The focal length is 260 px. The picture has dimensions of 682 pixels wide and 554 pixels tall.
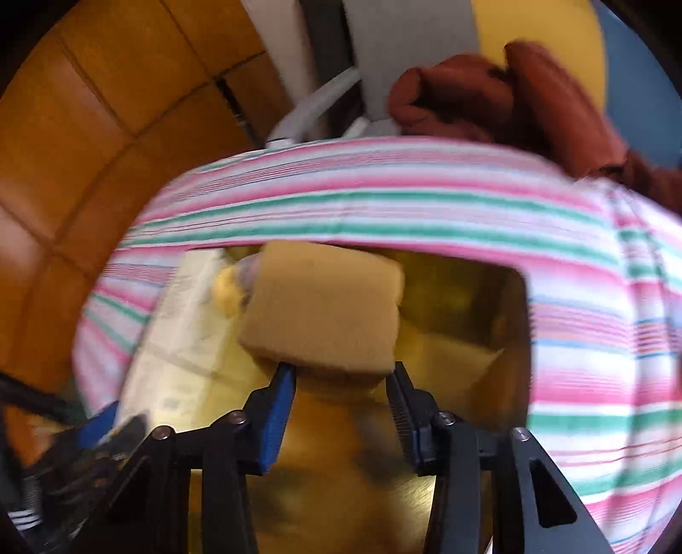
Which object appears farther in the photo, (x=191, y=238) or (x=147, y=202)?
(x=147, y=202)

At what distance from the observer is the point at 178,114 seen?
56.2 cm

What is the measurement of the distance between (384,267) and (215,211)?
296mm

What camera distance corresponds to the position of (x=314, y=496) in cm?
13.0

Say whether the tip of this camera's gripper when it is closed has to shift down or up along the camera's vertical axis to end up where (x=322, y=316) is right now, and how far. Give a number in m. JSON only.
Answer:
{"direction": "up", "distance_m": 0.027}

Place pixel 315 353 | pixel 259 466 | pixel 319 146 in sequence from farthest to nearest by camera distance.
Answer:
pixel 319 146 → pixel 315 353 → pixel 259 466

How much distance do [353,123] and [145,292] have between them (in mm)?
826

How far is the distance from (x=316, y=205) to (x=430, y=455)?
24.7 cm

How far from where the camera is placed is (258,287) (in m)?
0.13

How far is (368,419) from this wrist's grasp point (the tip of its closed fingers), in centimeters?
4.7

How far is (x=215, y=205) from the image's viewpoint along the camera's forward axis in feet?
1.11

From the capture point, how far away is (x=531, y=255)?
16.3 cm

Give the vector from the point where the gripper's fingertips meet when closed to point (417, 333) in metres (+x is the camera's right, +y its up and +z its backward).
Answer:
(0.051, 0.011, -0.040)

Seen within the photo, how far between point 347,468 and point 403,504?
42mm

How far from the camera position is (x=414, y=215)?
21.5cm

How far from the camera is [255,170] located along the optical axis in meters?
0.35

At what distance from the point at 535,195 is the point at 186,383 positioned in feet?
1.14

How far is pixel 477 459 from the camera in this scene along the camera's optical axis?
53 millimetres

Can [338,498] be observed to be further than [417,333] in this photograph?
No

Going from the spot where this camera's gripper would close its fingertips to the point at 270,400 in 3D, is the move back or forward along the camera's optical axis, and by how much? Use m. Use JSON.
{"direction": "back", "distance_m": 0.044}

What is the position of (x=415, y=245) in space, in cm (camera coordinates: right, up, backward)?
(6.0, 3.9, -20.0)

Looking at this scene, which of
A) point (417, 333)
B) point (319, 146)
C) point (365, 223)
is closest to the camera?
point (417, 333)

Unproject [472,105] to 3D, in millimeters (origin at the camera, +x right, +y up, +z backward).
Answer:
(173, 249, -242)

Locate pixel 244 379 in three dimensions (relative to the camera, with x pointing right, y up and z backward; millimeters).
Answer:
(-74, -65, -186)

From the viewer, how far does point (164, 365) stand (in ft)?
0.52

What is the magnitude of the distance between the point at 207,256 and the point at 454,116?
35.3 cm

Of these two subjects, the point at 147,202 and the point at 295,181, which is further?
the point at 147,202
